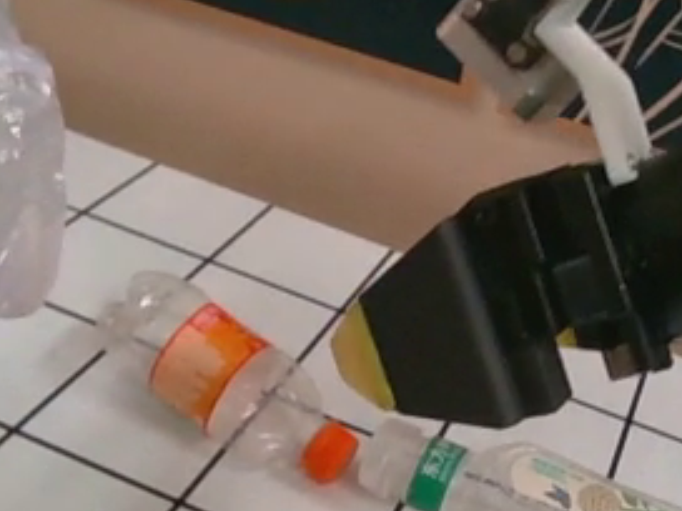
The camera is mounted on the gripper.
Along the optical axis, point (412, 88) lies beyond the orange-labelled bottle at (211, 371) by 0.224 metres.
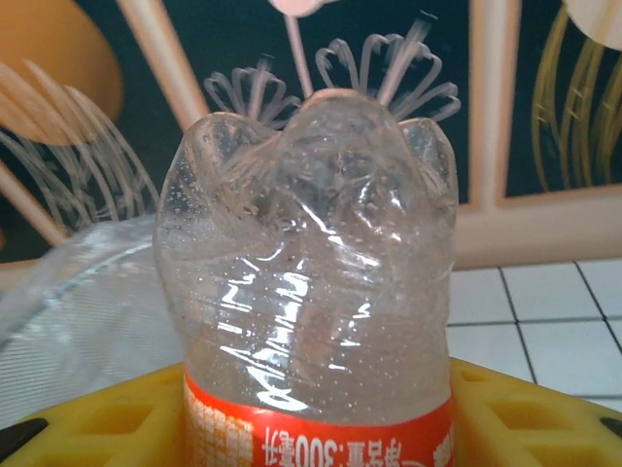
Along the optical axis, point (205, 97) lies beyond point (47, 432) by 0.405 metres.
